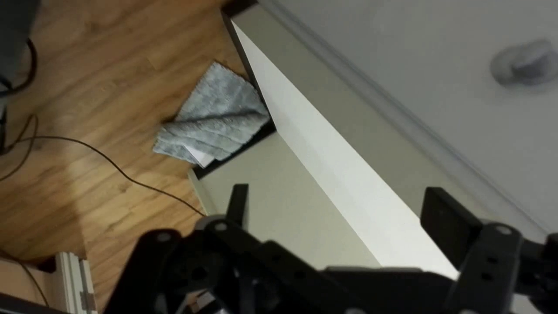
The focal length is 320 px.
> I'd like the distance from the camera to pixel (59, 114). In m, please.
approximately 1.36 m
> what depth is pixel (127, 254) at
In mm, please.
approximately 2230 mm
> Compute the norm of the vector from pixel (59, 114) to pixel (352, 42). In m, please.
approximately 1.23 m
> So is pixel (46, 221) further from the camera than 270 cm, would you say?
no
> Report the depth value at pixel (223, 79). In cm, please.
approximately 159 cm
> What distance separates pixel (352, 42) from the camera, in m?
approximately 1.02 m
